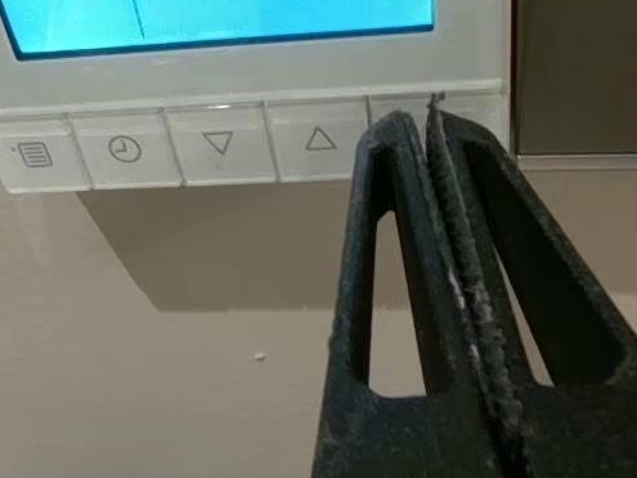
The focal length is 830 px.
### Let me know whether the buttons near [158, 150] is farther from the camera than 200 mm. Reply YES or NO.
NO

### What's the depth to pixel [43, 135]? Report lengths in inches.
5.1 in

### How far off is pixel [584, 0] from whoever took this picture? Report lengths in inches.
4.2 in

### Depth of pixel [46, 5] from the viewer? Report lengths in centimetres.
11.5 cm

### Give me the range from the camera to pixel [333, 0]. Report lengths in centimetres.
11.1 cm

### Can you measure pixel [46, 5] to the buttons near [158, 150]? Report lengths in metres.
0.027 m

